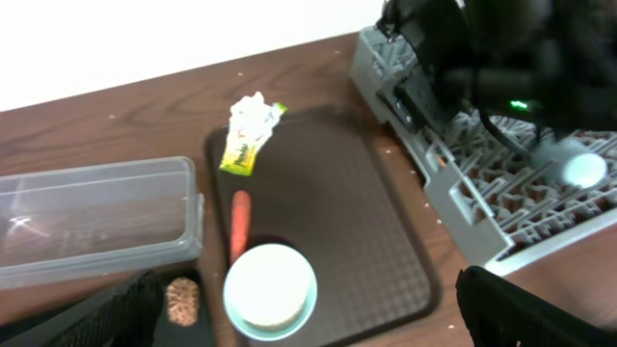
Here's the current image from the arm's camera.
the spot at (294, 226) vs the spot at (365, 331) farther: the spot at (294, 226)
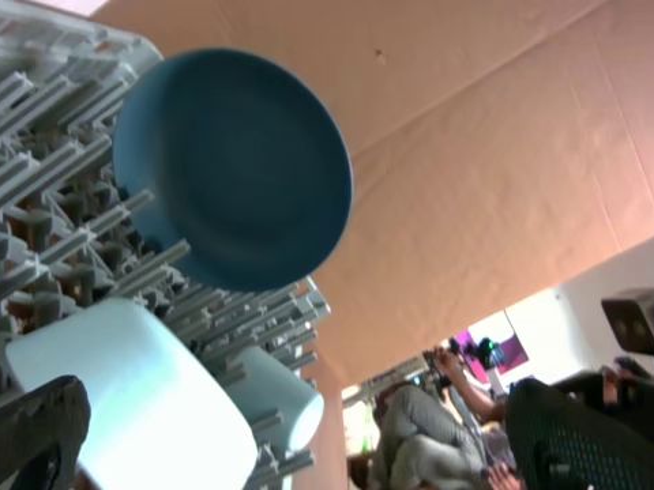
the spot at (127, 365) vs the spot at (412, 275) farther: the spot at (412, 275)
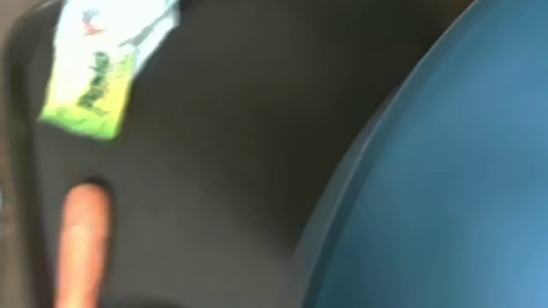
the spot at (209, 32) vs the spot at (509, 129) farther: the spot at (209, 32)
